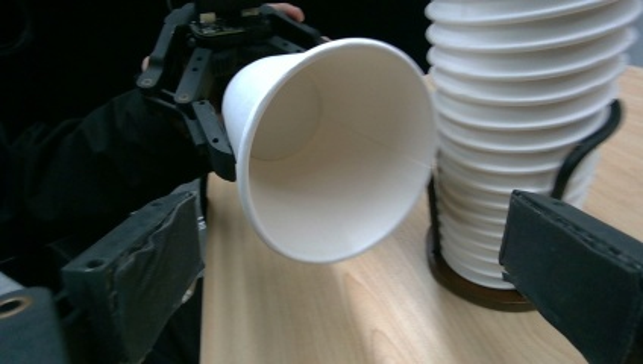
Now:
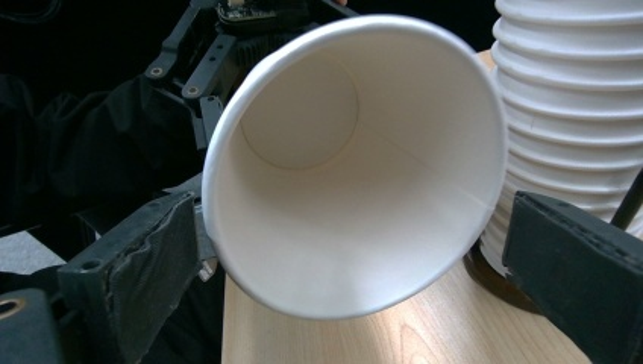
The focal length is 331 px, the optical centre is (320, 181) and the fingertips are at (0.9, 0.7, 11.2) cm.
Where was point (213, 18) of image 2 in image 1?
[186, 35]
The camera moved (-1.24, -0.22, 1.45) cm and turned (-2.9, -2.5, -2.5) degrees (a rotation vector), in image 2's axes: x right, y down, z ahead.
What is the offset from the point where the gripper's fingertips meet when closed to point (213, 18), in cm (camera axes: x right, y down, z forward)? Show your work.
In image 1: (186, 35)
Lens distortion: small
Corrected for the turn = (186, 35) rotated by (2.9, 2.5, 2.5) degrees = (206, 12)
Parallax in x = 206 − 213 = -7 px, too small to triangulate
Estimated depth ≈ 17.3 cm
Right of the camera = (x − centre x) × depth / focal length = (213 − 320) × 17.3 / 331 = -5.6 cm
Down from the camera = (y − centre y) × depth / focal length = (18 − 181) × 17.3 / 331 = -8.5 cm
Offset = (right, down, depth) − fingertips = (-5.6, -8.5, 17.3) − (0.9, 0.7, 11.2) = (-6.5, -9.2, 6.1) cm
Between the fingers? no
